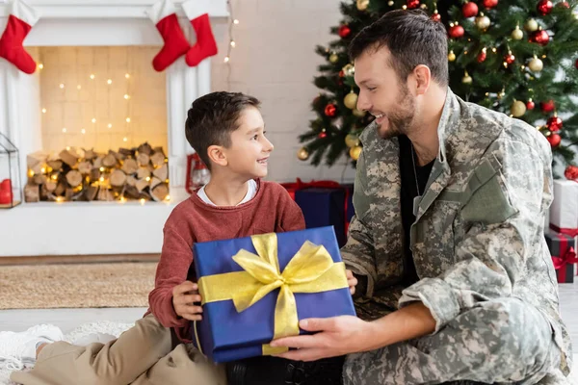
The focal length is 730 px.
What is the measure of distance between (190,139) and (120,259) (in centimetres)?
200

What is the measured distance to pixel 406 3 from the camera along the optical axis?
320 cm

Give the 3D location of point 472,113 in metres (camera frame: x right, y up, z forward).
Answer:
(0.46, 0.20, 1.83)

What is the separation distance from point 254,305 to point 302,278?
0.39 ft

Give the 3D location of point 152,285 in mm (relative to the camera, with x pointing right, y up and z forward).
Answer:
(-622, -424, 3338)

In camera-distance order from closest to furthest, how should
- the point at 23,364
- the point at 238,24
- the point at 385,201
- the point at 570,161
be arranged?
1. the point at 385,201
2. the point at 23,364
3. the point at 570,161
4. the point at 238,24

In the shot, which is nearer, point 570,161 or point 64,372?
point 64,372

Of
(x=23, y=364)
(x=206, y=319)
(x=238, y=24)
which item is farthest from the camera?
(x=238, y=24)

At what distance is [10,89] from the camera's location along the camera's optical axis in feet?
12.4

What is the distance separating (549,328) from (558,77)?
262cm

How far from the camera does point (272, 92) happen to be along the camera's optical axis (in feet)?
13.4

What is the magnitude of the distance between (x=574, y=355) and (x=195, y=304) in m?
1.45

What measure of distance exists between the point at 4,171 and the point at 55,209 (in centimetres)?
35

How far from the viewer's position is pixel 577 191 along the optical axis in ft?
11.3

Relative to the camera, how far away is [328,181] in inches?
148

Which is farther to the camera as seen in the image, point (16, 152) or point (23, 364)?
point (16, 152)

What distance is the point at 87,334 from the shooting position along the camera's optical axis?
2504 mm

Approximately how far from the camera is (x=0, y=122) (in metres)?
3.83

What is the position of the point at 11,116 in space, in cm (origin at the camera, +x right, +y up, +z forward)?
(-145, 39, 380)

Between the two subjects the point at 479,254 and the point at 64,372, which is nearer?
the point at 479,254

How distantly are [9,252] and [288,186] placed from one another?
1.49m

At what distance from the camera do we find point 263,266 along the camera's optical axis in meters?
1.56

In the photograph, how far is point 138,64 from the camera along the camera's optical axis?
4156mm
